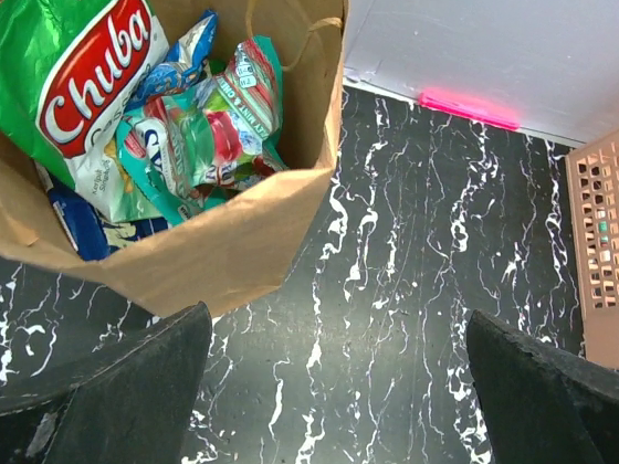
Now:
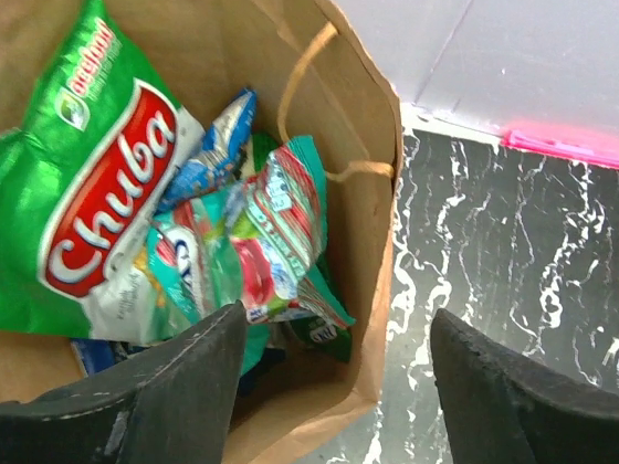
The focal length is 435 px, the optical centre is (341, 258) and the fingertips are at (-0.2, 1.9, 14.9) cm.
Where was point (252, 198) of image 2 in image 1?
[223, 78]
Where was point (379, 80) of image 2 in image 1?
out of view
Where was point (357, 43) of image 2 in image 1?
out of view
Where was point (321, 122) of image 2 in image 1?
[277, 27]
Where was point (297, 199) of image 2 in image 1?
[261, 79]
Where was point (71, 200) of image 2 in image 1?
[68, 59]
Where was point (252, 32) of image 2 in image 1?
out of view
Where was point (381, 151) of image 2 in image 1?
[332, 13]
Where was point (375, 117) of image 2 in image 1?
out of view
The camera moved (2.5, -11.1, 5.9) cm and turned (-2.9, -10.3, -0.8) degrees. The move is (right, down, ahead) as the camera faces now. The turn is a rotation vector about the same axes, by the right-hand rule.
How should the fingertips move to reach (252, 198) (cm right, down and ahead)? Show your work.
Match in image 1: (223, 78)
Lens distortion: small
Without the rotation = (223, 78) rotated by (2.9, 10.3, 0.8) degrees = (305, 57)
Shift in y = 57 - 198 = -141 px
Pixels from centre = 57 - 258 = -201 px
Depth = (focal length × move down - pixels from centre × move ahead) / shift = (435 × (-11.1) - (-201) × 5.9) / (-141) = (-4828.5 - (-1185.9)) / (-141) = -3642.6 / (-141) = 25.8 cm
Right of the camera = (x - centre x) × depth / focal length = (252 - 341) × 25.8 / 435 = -5.3 cm
Down from the camera = (y - centre y) × depth / focal length = (198 - 258) × 25.8 / 435 = -3.6 cm
From the fingertips = (right, down, depth) - fingertips = (-5.3, -3.6, 25.8) - (-0.2, 1.9, 14.9) = (-5.1, -5.5, 10.9) cm
Would the fingertips close on that exact spot? no
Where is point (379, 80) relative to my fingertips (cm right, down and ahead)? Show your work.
Match in image 1: out of view, so can't triangulate
Depth ≈ 17.6 cm
Right of the camera = (x - centre x) × depth / focal length = (379 - 341) × 17.6 / 435 = 1.5 cm
Down from the camera = (y - centre y) × depth / focal length = (80 - 258) × 17.6 / 435 = -7.2 cm
From the fingertips = (right, down, depth) - fingertips = (1.5, -7.2, 17.6) - (-0.2, 1.9, 14.9) = (1.7, -9.1, 2.7) cm
Would the fingertips close on that exact spot? no
